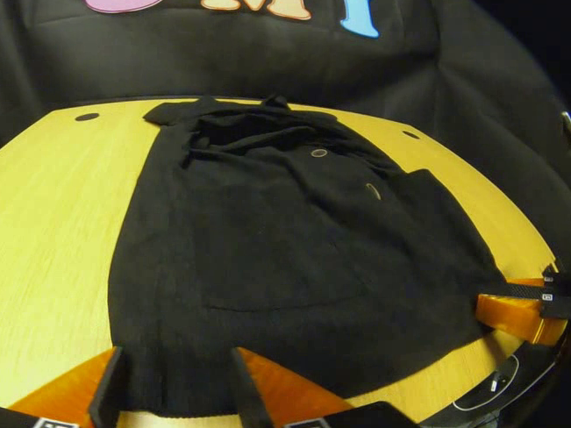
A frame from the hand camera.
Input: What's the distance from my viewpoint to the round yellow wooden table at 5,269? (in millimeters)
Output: 113 millimeters
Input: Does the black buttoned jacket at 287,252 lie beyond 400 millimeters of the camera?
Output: no
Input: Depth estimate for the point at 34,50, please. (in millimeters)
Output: 448 millimeters
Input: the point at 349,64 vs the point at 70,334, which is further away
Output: the point at 349,64
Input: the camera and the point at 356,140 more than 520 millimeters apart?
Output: no
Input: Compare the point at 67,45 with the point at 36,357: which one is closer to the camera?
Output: the point at 36,357
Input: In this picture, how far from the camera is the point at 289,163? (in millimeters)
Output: 280 millimeters
